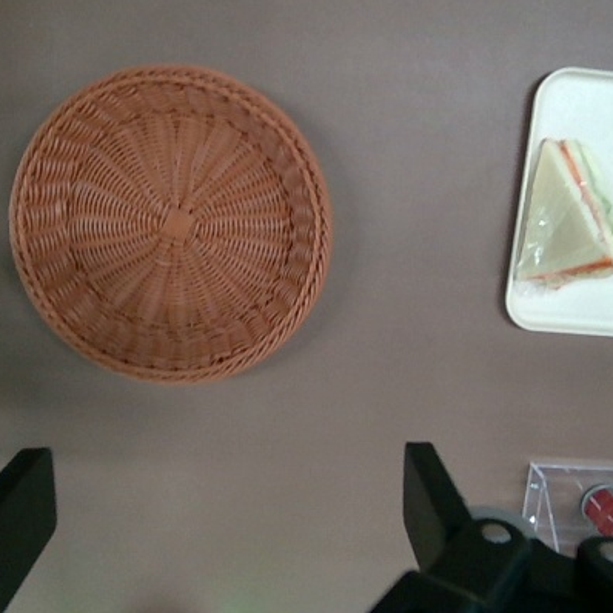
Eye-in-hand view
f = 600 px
Query: Which half of the frame is the better place to drop a tool that must not touch the part of the basket seen at 171,204, left or right?
a. left
b. right
Result: b.
Query: To bring the sandwich to the middle of the view, should the viewport pan right or left?
a. right
b. left
Result: a.
Query: If a camera held a short fixed distance away must tile images to capture a whole object, which of the basket seen at 171,204 or the sandwich would need fewer tiles?
a. the basket
b. the sandwich
Result: b.
Query: Would the claim that the sandwich is larger than the basket seen at 171,204 be incorrect for the real objects?
a. no
b. yes
Result: b.
